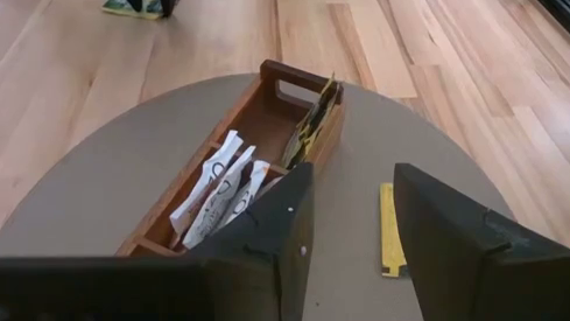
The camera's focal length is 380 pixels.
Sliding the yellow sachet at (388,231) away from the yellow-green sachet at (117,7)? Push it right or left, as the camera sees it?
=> Right
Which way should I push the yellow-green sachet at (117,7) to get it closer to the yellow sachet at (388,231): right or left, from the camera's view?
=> Right
